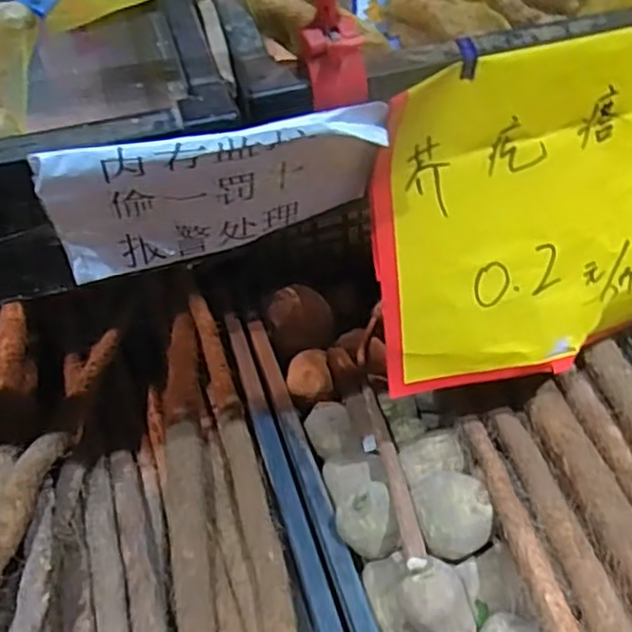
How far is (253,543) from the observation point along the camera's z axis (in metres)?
0.658

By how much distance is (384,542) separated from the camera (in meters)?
0.629

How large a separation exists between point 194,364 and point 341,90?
0.486 metres

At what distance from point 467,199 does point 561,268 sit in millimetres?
113

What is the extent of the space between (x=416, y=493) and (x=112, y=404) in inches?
15.76

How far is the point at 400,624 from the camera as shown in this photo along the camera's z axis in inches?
24.06

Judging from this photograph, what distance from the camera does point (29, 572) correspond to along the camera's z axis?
23.03 inches

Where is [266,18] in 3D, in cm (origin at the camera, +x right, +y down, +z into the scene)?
(-3.2, -19.3, 44.1)

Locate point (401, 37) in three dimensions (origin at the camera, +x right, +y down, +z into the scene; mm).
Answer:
(66, -214, 523)

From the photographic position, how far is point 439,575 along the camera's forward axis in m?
0.579

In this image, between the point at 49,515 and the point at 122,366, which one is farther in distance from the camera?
the point at 122,366

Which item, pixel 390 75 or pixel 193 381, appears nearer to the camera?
pixel 390 75

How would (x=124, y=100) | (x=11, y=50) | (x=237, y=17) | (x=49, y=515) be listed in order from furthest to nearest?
(x=49, y=515) > (x=124, y=100) > (x=237, y=17) > (x=11, y=50)

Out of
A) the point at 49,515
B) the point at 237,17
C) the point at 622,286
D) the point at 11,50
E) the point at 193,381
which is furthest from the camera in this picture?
the point at 193,381

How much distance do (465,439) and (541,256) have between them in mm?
215

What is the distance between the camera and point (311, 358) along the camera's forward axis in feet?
2.815

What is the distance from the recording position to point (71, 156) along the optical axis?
359 millimetres

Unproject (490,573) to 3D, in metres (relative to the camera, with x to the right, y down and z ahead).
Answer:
(0.160, 0.236, 0.626)

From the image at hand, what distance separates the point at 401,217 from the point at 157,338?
498mm

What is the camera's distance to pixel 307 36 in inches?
15.24

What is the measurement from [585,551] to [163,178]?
0.430m

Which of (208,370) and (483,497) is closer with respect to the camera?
(483,497)

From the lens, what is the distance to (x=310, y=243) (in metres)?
0.940
